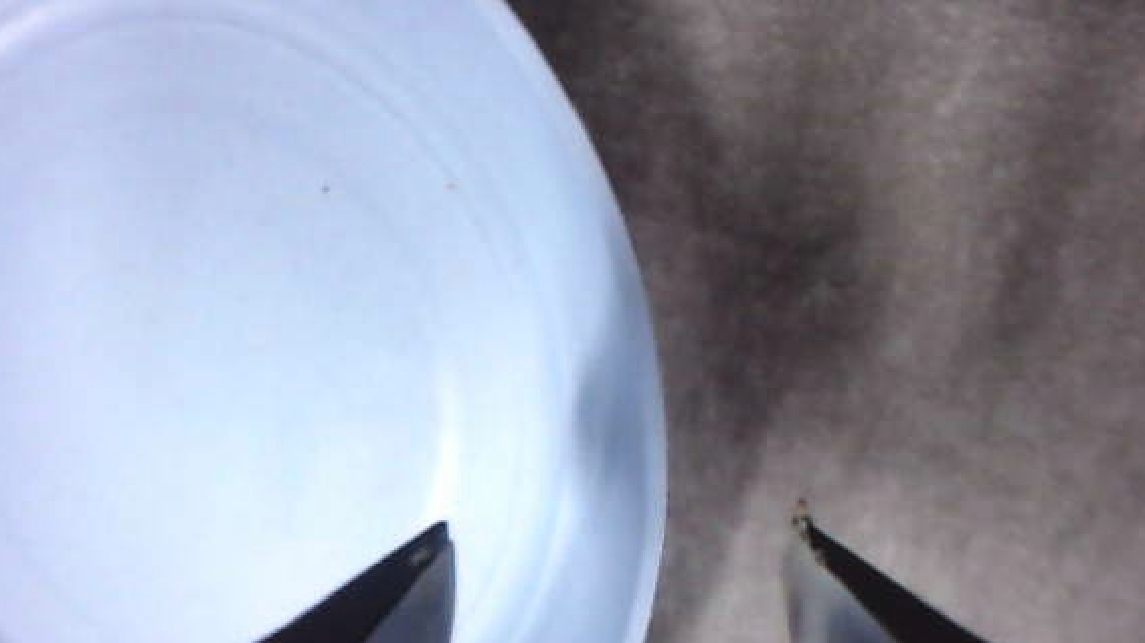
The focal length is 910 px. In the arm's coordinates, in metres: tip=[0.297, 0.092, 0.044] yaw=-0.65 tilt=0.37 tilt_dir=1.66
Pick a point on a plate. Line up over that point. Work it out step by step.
Plate: pixel (306, 296)
Spot straight below the gripper: (647, 562)
Offset right in the picture ≈ -0.069 m
Offset up in the picture ≈ 0.038 m
Picture right, in the arm's axes = (cos(yaw), sin(yaw)) = (cos(-0.65), sin(-0.65)) = (0.796, -0.605)
Picture up, in the arm's axes = (-sin(yaw), cos(yaw)) = (0.605, 0.796)
Move = offset right × picture right + offset up × picture up = -0.069 × (0.796, -0.605) + 0.038 × (0.605, 0.796) = (-0.032, 0.072) m
New position = tip + move = (0.297, 0.092) + (-0.032, 0.072) = (0.265, 0.164) m
Distance to move = √((-0.032)² + 0.072²) = 0.079 m
Lined up to begin with (within 0.02 m)? 0.079 ≥ 0.02, so no
